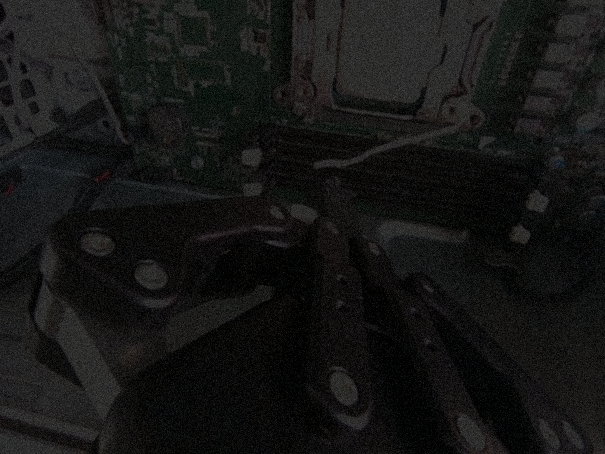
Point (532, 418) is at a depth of 8 cm.
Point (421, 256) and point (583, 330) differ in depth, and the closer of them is point (583, 330).
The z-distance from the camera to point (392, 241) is 21 cm.
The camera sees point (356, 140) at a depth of 19 cm.
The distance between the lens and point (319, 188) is 15 cm.
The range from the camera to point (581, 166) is 18 cm.
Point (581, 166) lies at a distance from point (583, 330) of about 8 cm.
